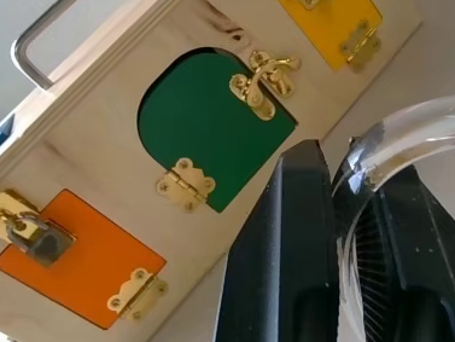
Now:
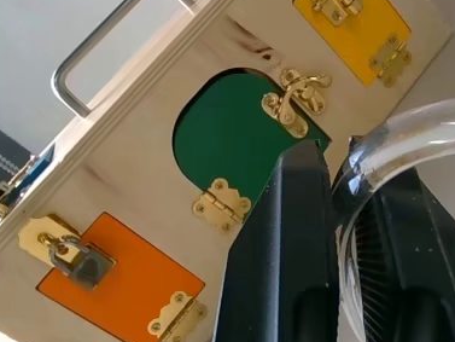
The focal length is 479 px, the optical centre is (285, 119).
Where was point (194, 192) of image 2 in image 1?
[159, 171]
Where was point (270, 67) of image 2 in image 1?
[240, 47]
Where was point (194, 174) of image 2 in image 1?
[159, 153]
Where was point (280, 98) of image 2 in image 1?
[249, 80]
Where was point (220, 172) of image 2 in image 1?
[185, 151]
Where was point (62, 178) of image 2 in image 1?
[21, 153]
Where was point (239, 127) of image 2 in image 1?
[206, 107]
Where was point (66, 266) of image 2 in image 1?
[24, 242]
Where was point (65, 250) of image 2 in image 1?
[23, 227]
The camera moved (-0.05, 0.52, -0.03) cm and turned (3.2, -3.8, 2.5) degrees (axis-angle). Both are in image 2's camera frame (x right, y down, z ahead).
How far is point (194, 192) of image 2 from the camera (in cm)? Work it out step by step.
Same point in image 1: (159, 171)
Lens distortion: small
With the camera's turn undone = (159, 171) rotated by (-3.2, 3.8, -2.5) degrees = (195, 202)
Parallax in y = 202 - 192 = 10 px
Pixels from centre = 202 - 119 = 83 px
Depth = (focal length · move down - pixels from centre · move ahead) / parallax = (479 · 0.52 - 83 · (-0.03)) / 10 = (249.08 - (-2.49)) / 10 = 251.57 / 10 = 25.2 cm
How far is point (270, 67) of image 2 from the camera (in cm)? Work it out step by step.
Same point in image 1: (240, 47)
Lens distortion: small
With the camera's turn undone = (240, 47) rotated by (-3.2, 3.8, -2.5) degrees = (270, 76)
Parallax in y = 76 - 67 = 9 px, too small to triangulate
Estimated depth ≈ 26.1 cm
